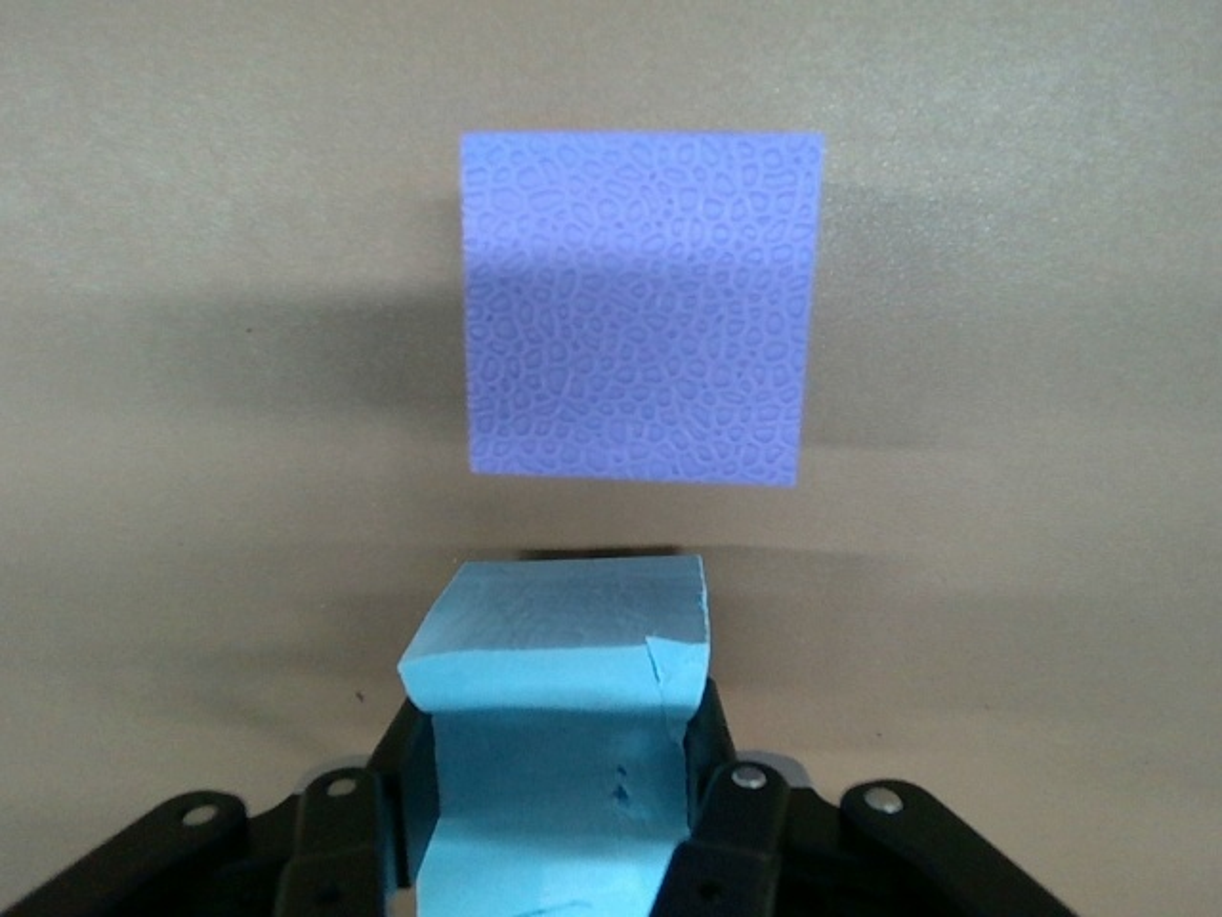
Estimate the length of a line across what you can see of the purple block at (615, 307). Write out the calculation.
Actual size ≈ 5.9 cm
Edges: (467, 306), (809, 309)
Size in the image = √((809 - 467)² + (309 - 306)²) = 342 px
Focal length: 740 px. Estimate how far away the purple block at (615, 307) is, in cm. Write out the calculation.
Distance from the camera = focal length · actual size / size in the image = 740 · 5.9 / 342 = 12.8 cm
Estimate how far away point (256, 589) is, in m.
0.213
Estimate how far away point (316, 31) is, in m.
0.172
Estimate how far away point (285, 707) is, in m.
0.223
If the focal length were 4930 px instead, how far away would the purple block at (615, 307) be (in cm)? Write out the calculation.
Distance from the camera = focal length · actual size / size in the image = 4930 · 5.9 / 342 = 85.0 cm
